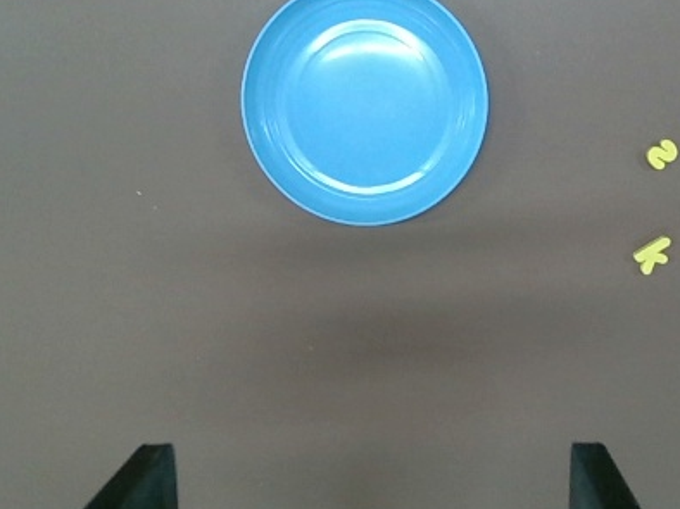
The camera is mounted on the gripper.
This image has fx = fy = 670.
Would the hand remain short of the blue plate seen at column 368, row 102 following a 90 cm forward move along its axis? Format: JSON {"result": false}
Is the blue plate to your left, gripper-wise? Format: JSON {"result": true}
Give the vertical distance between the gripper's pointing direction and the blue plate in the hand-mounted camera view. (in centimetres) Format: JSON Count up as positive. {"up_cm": 11.3}
